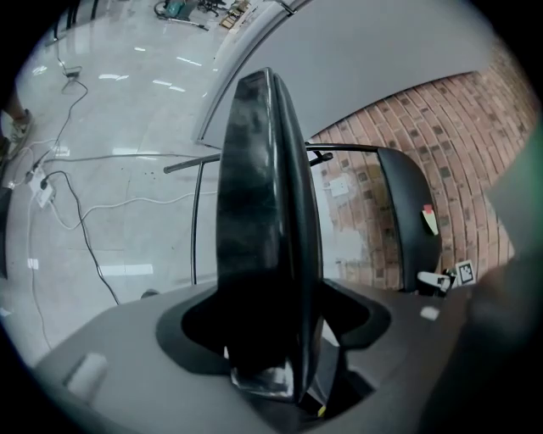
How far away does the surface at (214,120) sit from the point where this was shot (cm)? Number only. 44.0
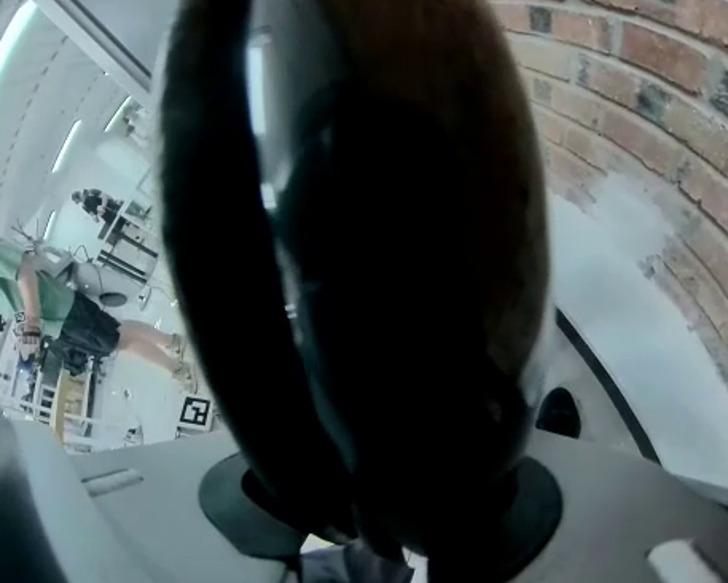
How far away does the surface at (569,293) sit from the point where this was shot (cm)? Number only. 47.7
